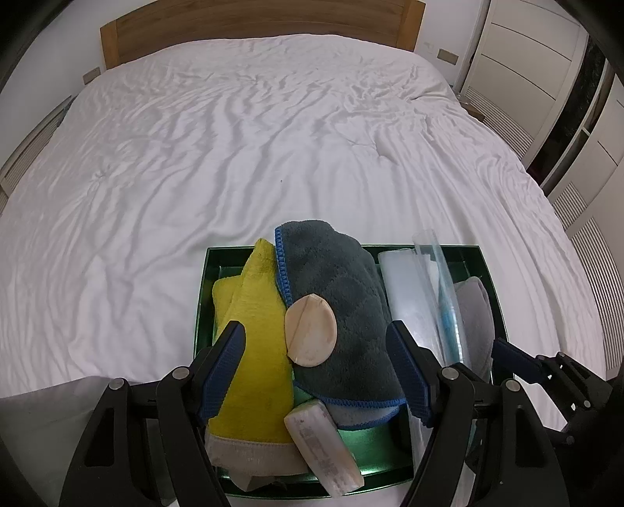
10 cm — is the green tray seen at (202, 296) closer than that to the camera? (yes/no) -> no
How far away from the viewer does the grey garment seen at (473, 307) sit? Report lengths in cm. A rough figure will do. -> It's roughly 17 cm from the lens.
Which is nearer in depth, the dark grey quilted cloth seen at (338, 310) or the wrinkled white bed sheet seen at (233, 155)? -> The dark grey quilted cloth, it seems.
